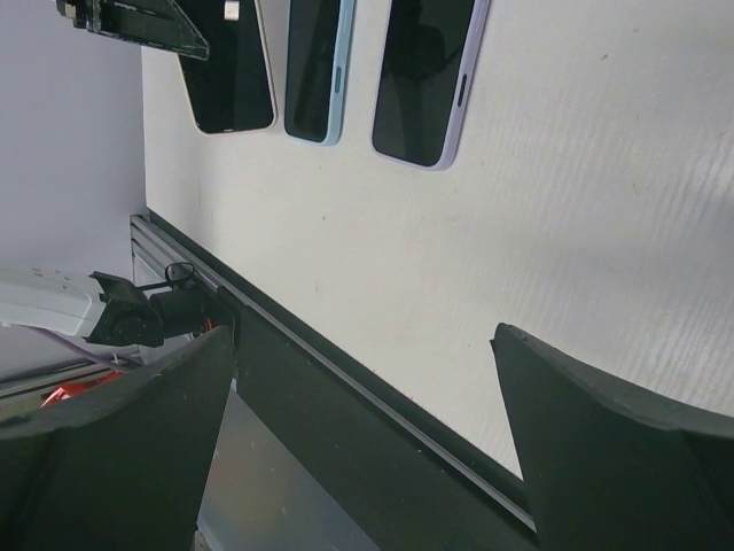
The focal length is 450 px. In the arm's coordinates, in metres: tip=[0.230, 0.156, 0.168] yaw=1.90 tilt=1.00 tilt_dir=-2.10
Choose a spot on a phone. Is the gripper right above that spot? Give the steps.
Phone: at (434, 35)
Going straight down, the gripper lands at: (564, 274)
Error right in the image ≈ -0.089 m
Error up in the image ≈ 0.145 m
Image right, in the arm's axes = (cos(yaw), sin(yaw)) = (cos(1.90), sin(1.90)) = (-0.323, 0.946)
Image up, in the arm's axes = (-sin(yaw), cos(yaw)) = (-0.946, -0.323)
Move = error right × image right + error up × image up = -0.089 × (-0.323, 0.946) + 0.145 × (-0.946, -0.323) = (-0.108, -0.131) m
Target = tip + move = (0.230, 0.156) + (-0.108, -0.131) = (0.122, 0.025) m
Distance to move = √((-0.108)² + (-0.131)²) = 0.170 m
Lined up (within 0.02 m)? 0.170 ≥ 0.02, so no
